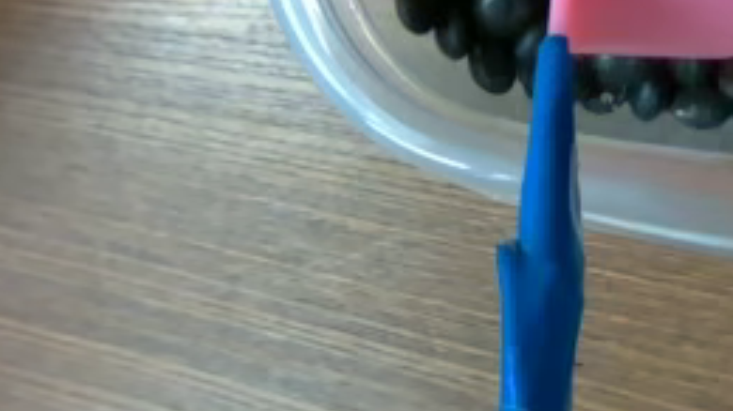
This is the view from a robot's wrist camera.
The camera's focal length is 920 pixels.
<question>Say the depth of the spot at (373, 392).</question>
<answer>Depth: 21.8 cm.</answer>
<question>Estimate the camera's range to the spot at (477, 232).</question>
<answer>It's roughly 20.1 cm from the lens.</answer>
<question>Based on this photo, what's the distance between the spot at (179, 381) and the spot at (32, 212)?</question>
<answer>That's roughly 6.1 cm.</answer>
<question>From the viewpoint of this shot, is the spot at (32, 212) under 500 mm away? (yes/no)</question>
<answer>Yes</answer>
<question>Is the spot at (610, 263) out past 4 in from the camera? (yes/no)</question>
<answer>Yes</answer>
